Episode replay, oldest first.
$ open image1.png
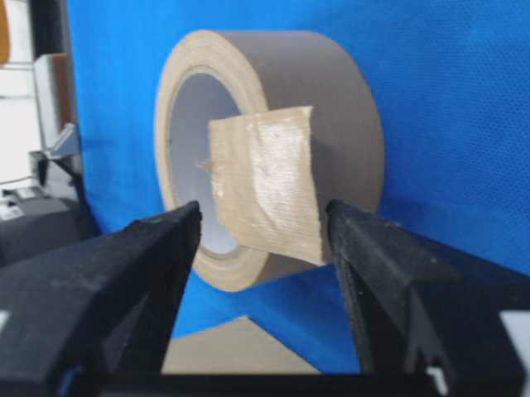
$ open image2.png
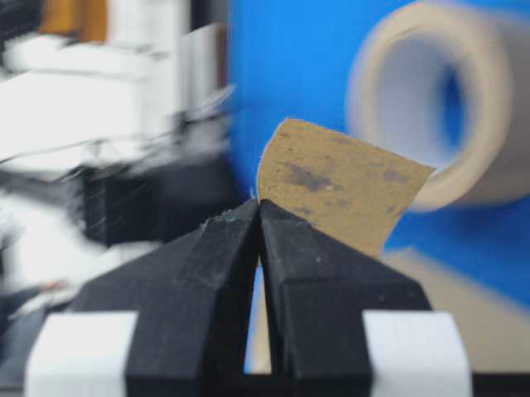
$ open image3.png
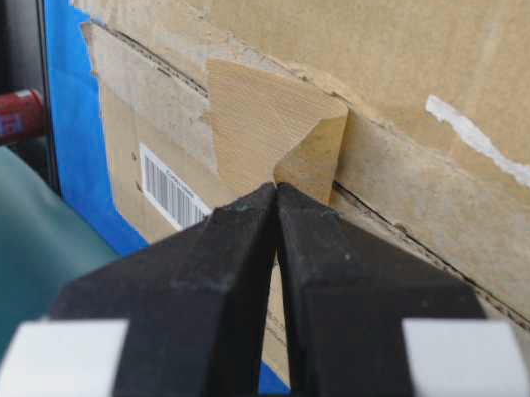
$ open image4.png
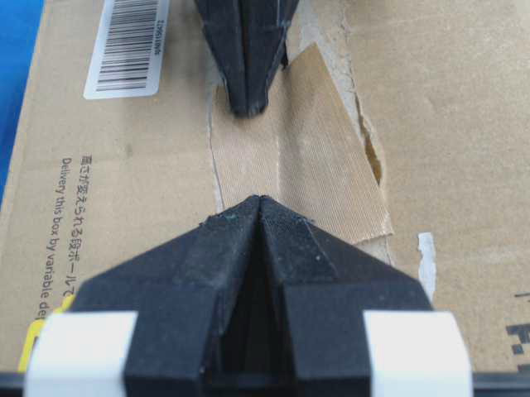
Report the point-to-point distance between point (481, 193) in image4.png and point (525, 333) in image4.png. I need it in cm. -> Approx. 3.9 cm.
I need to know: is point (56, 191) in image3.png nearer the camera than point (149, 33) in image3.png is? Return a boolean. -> False
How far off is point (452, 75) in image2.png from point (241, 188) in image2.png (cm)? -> Approx. 30.9 cm.
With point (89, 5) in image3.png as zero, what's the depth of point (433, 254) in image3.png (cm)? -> Approx. -11.1 cm.
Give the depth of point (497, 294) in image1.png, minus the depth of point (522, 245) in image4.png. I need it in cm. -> -6.3 cm.
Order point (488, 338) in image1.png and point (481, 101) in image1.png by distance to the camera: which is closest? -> Point (488, 338) in image1.png.
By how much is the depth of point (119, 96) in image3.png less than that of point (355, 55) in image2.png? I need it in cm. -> 8.0 cm.
